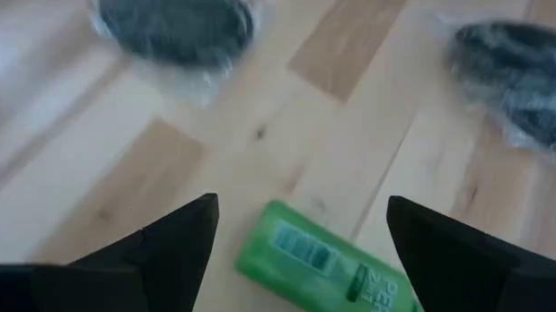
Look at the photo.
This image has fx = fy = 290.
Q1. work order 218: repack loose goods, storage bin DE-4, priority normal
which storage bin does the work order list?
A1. bin DE-4

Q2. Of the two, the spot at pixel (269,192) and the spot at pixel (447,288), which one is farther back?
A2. spot at pixel (269,192)

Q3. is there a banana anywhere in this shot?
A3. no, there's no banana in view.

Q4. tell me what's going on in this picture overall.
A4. a gripper with two black fingers is held over a light wooden surface, with a green object that has dark markings at the bottom between them. two dark items wrapped in clear plastic sit farther back, and the whole picture is a bit blurry.

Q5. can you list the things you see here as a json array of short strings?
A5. ["green object with rounded corners and dark markings", "dark item in clear plastic", "dark item in clear plastic", "black gripper finger", "black gripper finger", "wooden surface"]

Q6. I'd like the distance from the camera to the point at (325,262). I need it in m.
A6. 0.130

